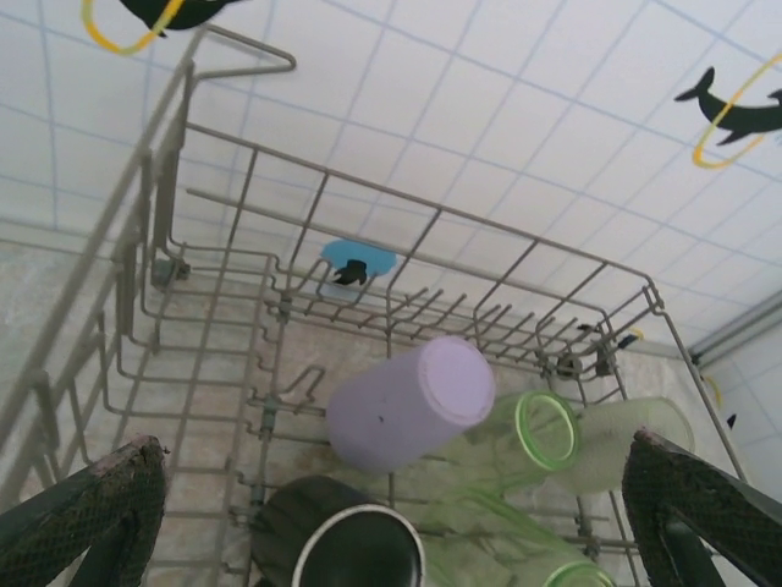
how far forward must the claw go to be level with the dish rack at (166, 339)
Approx. 28.9 cm.
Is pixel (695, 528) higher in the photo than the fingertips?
No.
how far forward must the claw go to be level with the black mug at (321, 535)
Approx. 9.7 cm.
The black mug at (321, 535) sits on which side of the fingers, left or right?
Left.
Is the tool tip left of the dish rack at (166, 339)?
No.
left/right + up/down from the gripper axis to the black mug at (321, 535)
3.8 cm to the left / 15.7 cm down.
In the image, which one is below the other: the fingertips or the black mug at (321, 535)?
The black mug at (321, 535).
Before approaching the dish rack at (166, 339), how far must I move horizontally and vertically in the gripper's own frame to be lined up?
20.1 cm to the left / 15.7 cm down.
